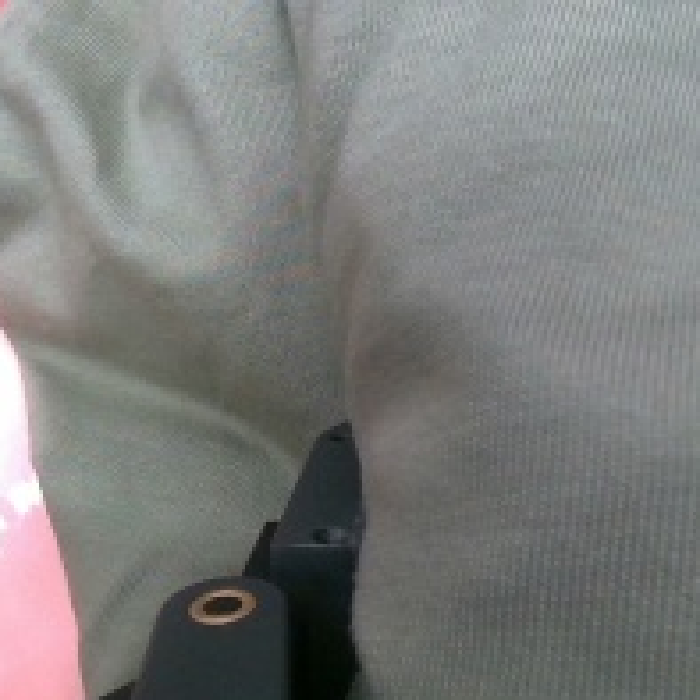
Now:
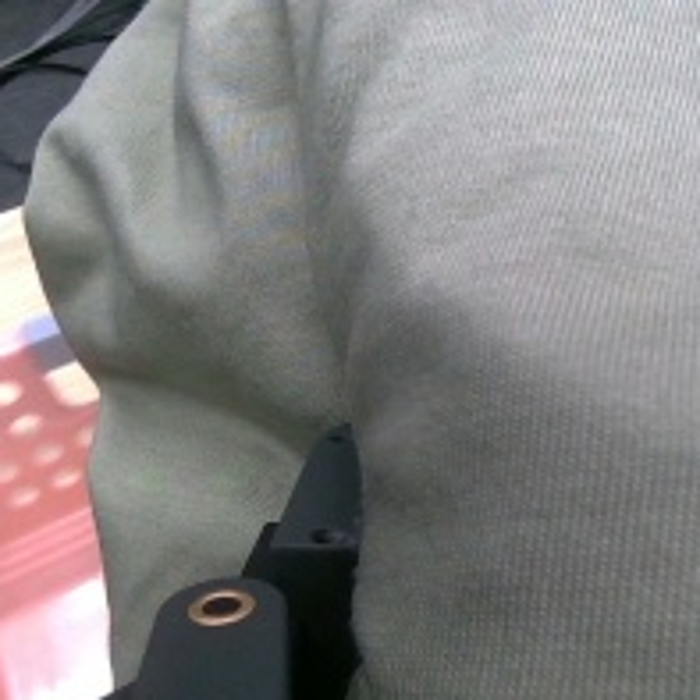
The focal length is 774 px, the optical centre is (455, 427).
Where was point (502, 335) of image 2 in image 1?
moved
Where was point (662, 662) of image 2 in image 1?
moved
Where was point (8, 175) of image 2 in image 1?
out of view
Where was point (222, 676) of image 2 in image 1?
on the gripper
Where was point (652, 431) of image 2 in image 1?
moved
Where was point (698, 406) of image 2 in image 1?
moved
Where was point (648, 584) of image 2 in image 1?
moved
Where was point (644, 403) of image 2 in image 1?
moved
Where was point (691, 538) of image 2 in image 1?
moved
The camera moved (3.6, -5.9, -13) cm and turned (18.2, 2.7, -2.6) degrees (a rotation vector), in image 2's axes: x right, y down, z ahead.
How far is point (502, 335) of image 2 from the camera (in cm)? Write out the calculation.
Same point in image 1: it moved, so can't triangulate
Estimated depth ≈ 6.5 cm
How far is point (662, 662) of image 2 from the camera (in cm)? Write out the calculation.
Same point in image 1: it moved, so can't triangulate
Estimated depth ≈ 5.6 cm
